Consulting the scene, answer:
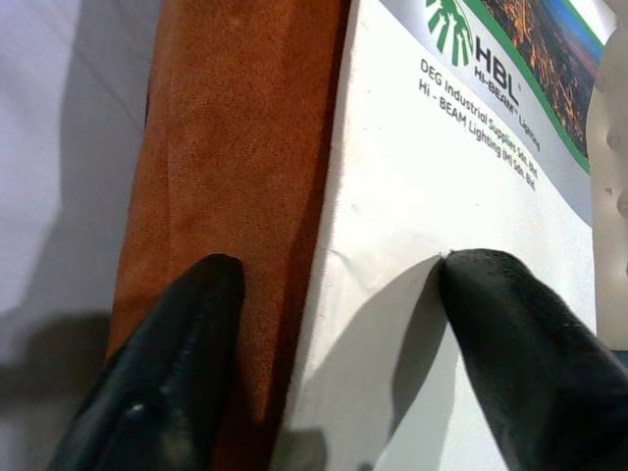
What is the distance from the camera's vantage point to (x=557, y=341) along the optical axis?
6.2cm

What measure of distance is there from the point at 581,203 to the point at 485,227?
0.09m

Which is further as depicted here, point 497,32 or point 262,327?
point 497,32

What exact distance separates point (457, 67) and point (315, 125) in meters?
0.06

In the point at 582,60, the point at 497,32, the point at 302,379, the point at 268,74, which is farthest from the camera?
the point at 582,60

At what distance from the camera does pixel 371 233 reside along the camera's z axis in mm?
92

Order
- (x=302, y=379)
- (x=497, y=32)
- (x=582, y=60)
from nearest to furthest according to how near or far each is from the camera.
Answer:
(x=302, y=379) < (x=497, y=32) < (x=582, y=60)

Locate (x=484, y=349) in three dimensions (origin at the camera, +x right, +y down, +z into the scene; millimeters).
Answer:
(33, 23, 78)

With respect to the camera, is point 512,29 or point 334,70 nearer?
point 334,70

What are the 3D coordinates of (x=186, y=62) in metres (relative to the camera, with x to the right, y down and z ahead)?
(-0.039, -0.051, 0.116)

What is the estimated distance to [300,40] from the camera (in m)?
0.10

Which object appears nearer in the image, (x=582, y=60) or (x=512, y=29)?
(x=512, y=29)

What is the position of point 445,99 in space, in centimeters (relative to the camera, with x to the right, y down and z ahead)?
(3.8, -4.0, 11.7)

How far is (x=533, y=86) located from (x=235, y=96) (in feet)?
0.39

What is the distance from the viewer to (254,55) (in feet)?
0.35

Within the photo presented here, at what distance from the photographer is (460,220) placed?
0.11 meters

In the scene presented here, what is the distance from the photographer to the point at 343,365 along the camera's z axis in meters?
0.09

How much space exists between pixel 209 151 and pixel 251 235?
0.03 metres

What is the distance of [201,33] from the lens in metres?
0.12

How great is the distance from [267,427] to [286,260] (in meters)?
0.04

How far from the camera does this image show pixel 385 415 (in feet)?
0.30

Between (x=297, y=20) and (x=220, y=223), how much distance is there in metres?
0.06

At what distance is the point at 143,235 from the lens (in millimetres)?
118
